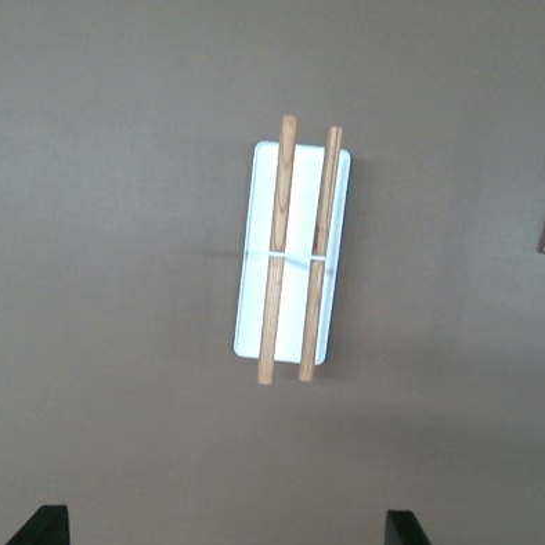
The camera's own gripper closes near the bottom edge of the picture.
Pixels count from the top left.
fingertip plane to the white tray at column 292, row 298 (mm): 396
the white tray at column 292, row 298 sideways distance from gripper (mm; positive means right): +41
